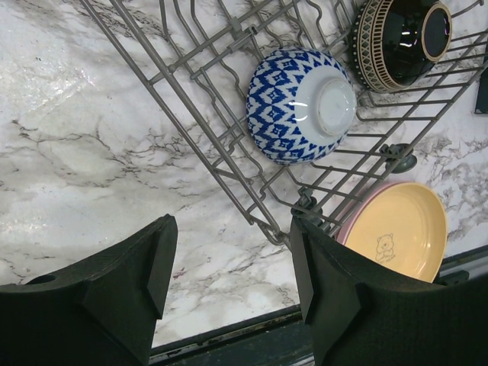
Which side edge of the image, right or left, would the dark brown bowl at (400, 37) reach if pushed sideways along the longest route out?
left
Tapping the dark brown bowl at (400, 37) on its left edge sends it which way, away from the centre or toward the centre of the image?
away from the centre
